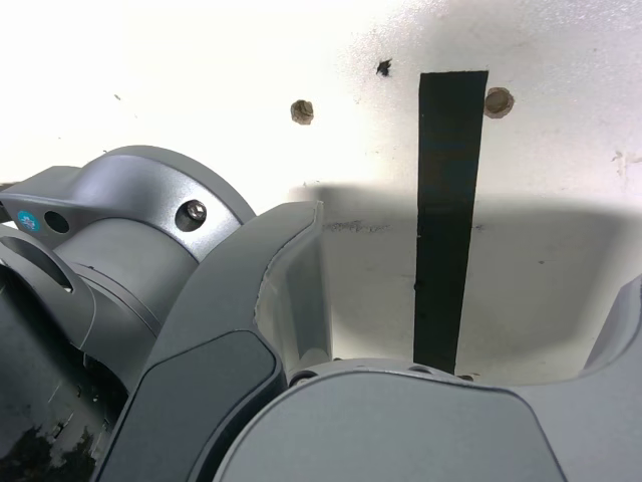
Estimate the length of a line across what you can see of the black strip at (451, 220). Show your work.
Real size ≈ 2.0 cm
Edge pixels: (417, 217), (471, 222)
Apparent size = sqrt((471 - 417)^2 + (222 - 217)^2) = 54 px
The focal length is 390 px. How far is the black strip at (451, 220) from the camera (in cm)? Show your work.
Depth = focal length * real size / apparent size = 390 * 2.0 / 54 = 14.4 cm
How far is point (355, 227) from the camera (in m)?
0.16
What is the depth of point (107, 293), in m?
0.13
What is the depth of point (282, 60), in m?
0.13
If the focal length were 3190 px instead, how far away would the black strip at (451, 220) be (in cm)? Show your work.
Depth = focal length * real size / apparent size = 3190 * 2.0 / 54 = 118.1 cm
